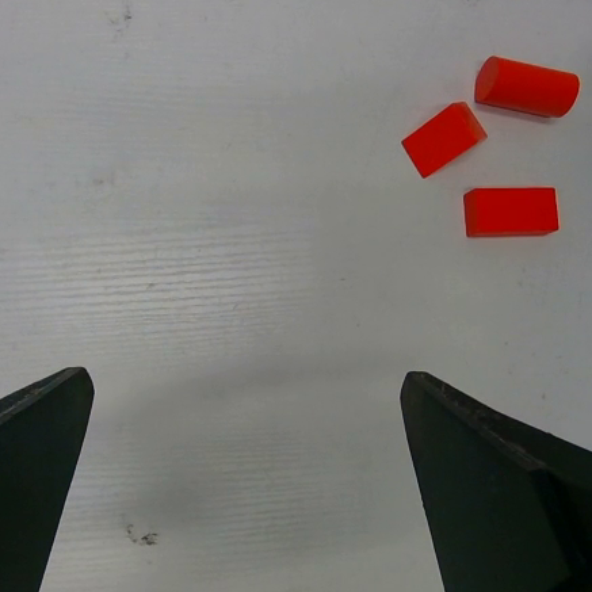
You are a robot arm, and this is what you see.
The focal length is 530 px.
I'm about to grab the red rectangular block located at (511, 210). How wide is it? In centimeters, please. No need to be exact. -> Maybe 3 cm.
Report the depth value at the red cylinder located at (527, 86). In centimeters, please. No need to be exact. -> Maybe 29 cm.
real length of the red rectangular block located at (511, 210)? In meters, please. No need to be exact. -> Best guess, 0.05 m.
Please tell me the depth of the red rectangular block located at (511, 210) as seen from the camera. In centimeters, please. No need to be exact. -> I'd say 29 cm.
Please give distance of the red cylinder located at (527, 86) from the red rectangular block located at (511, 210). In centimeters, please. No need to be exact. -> Somewhere around 7 cm.
